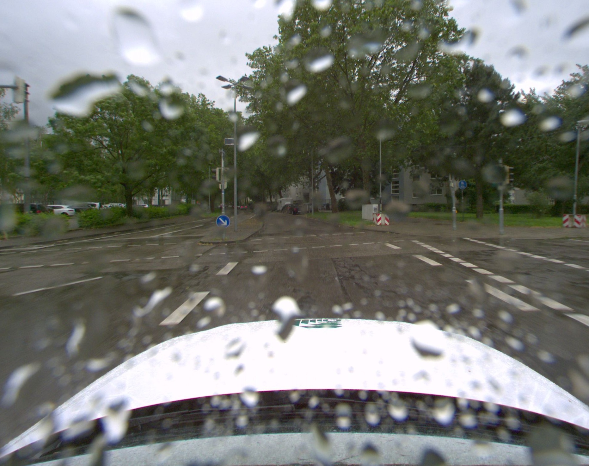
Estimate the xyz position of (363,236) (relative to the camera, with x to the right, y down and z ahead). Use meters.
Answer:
(3.27, 0.10, 14.16)

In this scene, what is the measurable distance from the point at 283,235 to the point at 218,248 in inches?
192

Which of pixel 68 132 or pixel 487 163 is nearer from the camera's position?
pixel 487 163

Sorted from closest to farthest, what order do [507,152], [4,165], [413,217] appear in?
[507,152], [413,217], [4,165]

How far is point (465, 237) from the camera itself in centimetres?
1301

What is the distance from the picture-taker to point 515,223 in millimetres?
17075

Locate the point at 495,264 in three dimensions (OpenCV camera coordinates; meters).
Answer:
(4.83, 0.72, 7.15)

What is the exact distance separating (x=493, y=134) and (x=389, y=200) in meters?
37.7

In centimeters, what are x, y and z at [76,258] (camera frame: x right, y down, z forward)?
(-670, 72, 1009)

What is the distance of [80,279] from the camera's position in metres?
7.16

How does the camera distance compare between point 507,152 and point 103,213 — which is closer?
point 507,152

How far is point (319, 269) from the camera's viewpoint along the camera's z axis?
7.18m

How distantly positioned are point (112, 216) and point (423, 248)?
23809 mm

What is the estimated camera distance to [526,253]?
28.1ft

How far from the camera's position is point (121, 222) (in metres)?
26.0

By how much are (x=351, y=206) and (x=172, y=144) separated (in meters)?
28.4

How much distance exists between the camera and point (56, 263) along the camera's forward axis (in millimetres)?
9168

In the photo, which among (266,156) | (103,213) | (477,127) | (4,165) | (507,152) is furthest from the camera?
(266,156)

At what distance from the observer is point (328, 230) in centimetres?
1751

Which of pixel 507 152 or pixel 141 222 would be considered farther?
pixel 141 222

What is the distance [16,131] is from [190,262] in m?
28.5

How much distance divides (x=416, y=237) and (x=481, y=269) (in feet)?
22.0

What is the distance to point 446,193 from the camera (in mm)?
42945
